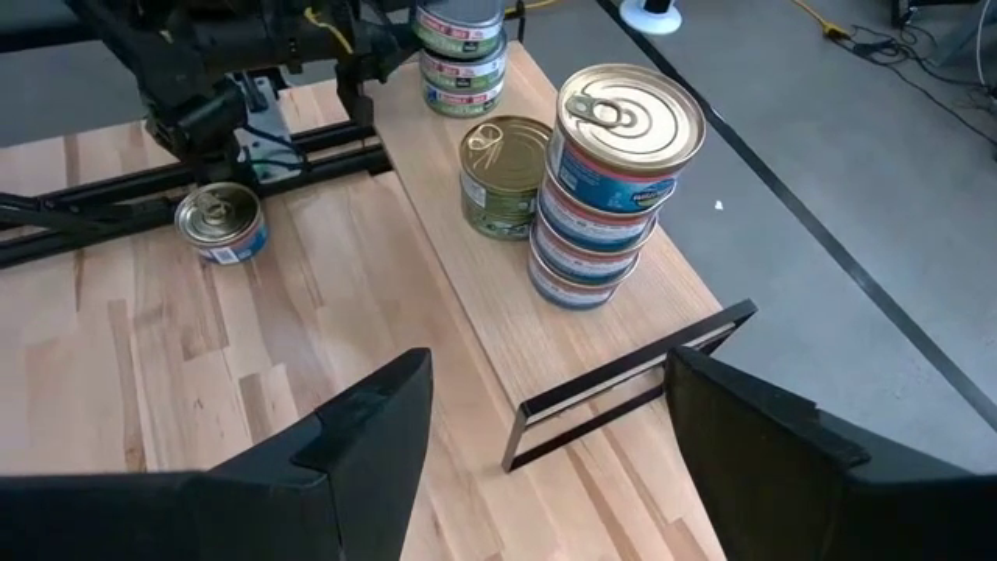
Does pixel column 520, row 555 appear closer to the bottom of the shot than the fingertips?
Yes.

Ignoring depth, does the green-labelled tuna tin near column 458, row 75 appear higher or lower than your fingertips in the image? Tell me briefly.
The green-labelled tuna tin near column 458, row 75 is higher in the image.

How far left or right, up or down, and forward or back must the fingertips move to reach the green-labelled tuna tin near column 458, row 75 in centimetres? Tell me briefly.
Approximately 5.9 cm left, 7.1 cm up and 41.0 cm forward.

